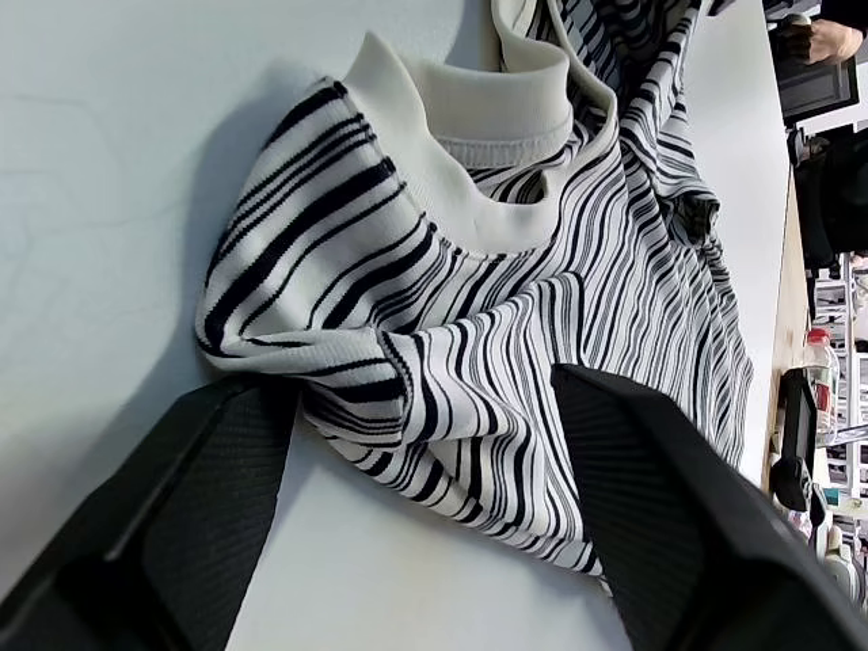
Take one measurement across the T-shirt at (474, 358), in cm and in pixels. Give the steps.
Actual size: about 14.8 cm
Edge pixels: (433, 63), (500, 539)
Size in pixels = sqrt((500 - 433)^2 + (539 - 63)^2) = 481 px
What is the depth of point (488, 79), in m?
0.120
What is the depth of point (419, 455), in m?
0.109
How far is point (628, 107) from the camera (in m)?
0.207
